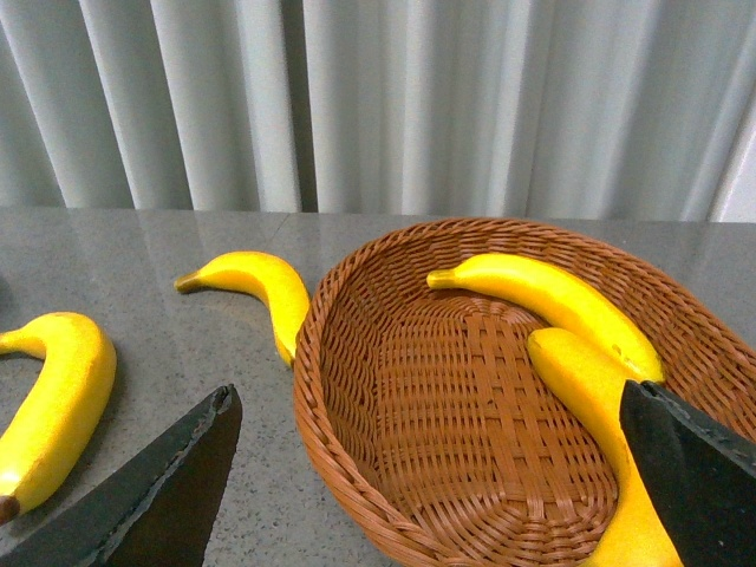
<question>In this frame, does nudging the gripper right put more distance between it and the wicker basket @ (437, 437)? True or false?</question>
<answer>False.</answer>
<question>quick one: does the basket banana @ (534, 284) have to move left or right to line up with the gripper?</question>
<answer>Left.</answer>
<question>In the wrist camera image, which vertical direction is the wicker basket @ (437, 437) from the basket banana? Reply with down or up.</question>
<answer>Down.</answer>
